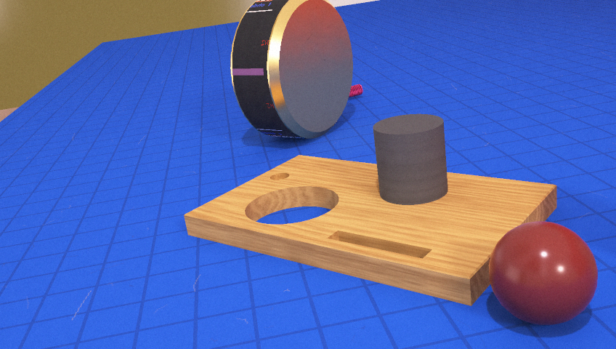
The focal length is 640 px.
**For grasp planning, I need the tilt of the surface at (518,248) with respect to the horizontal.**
approx. 38 deg

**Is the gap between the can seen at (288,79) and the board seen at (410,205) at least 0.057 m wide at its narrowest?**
nope

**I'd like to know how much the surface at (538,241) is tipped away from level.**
approx. 24 deg

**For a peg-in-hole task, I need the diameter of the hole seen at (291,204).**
approx. 0.040 m

